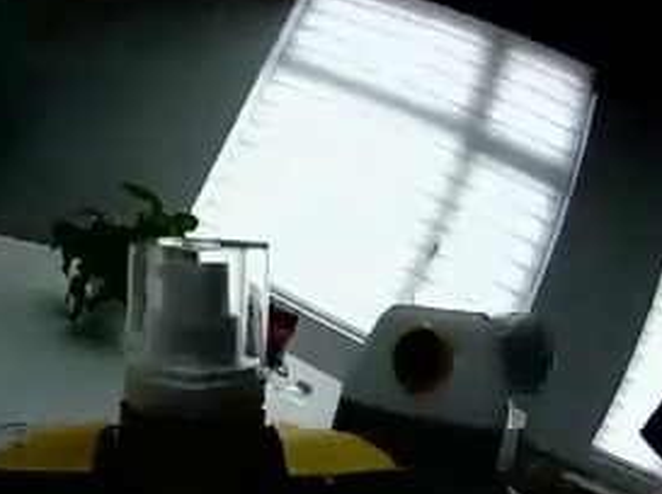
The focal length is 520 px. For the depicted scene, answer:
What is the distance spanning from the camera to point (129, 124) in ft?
8.90

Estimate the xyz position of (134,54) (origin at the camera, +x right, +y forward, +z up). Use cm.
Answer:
(-115.6, 277.5, 117.2)

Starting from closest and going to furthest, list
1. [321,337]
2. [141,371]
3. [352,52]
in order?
[141,371]
[321,337]
[352,52]

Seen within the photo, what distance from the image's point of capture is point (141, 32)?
278.9 cm

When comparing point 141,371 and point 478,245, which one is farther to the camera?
point 478,245

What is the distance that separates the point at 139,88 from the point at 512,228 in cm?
222.4

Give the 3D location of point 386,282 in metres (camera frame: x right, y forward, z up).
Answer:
(0.283, 2.559, -0.176)

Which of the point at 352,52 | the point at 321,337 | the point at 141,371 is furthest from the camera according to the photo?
the point at 352,52

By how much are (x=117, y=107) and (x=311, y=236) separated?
1371mm

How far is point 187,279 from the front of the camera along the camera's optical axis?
9.7 cm

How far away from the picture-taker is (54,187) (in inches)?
106.22

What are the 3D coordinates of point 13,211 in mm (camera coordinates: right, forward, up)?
(-1928, 2698, 190)

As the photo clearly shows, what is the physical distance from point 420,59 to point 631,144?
50.61 inches

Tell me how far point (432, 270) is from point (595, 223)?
902 millimetres

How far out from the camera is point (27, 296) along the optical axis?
97.7cm

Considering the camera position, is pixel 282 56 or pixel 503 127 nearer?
pixel 503 127

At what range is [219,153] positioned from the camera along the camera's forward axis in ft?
8.74

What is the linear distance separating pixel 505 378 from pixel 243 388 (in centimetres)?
13.0

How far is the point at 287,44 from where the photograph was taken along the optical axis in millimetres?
2764

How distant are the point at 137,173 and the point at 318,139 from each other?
102.8cm

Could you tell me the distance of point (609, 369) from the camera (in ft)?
7.52

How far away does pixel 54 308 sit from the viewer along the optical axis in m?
1.02

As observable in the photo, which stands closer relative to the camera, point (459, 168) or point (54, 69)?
point (459, 168)
